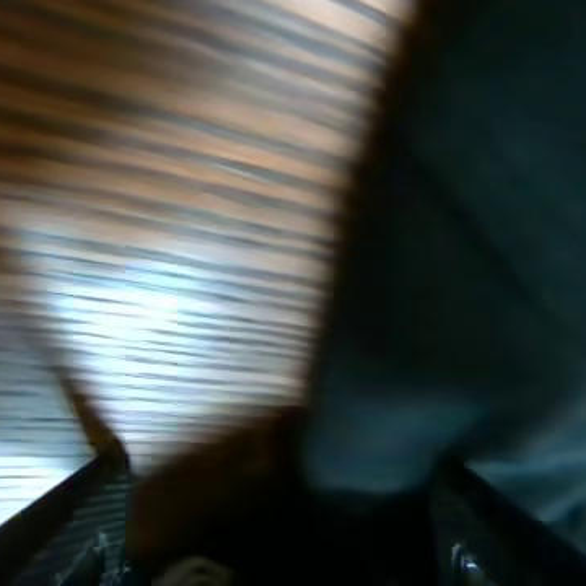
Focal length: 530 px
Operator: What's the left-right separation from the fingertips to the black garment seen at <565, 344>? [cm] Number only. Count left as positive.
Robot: -5.6
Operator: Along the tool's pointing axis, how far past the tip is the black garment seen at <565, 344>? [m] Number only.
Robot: 0.018
